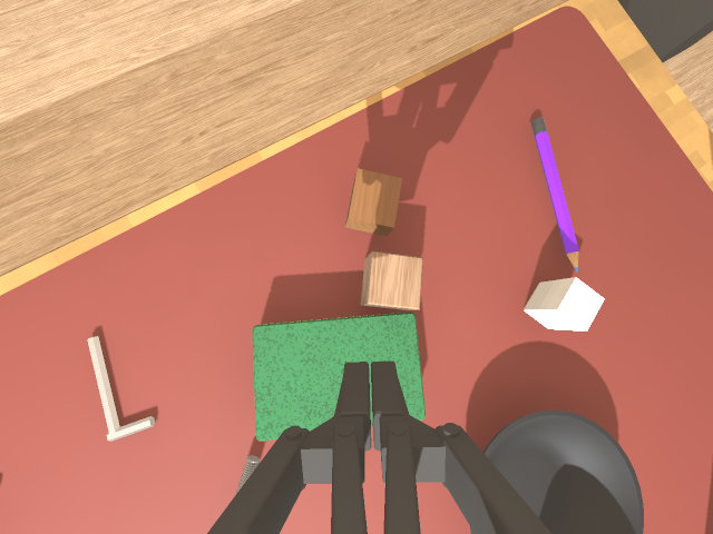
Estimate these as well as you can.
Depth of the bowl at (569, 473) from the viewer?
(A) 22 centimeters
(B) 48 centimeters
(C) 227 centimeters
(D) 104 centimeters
A
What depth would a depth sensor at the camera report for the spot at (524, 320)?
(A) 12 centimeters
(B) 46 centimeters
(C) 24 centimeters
C
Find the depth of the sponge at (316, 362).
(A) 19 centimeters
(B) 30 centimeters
A
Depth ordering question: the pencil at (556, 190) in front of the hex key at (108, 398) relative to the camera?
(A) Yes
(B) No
B
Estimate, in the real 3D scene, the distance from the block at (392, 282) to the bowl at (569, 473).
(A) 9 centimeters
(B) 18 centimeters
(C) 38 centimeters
B
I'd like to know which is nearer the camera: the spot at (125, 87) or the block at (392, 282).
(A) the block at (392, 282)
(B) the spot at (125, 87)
A
